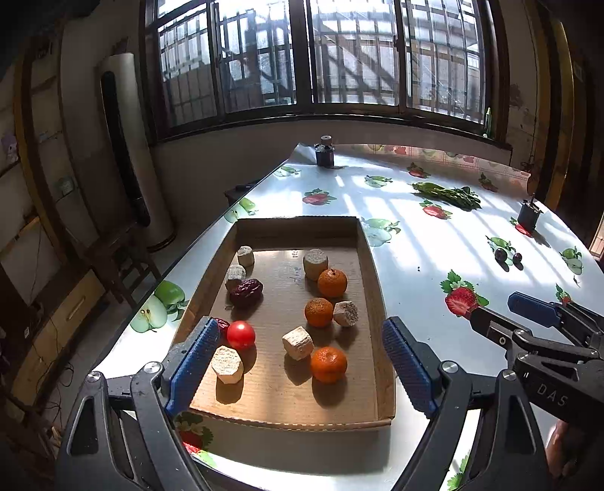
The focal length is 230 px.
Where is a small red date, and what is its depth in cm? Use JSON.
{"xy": [248, 292], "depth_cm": 26.3}
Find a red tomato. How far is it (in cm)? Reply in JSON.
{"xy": [240, 333], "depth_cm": 21.4}
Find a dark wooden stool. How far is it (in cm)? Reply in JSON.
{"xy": [110, 254], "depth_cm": 100.9}
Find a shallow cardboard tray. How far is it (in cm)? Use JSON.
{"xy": [278, 392], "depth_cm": 18.6}
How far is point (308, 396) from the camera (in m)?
0.18
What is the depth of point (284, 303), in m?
0.27
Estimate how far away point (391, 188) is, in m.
0.53
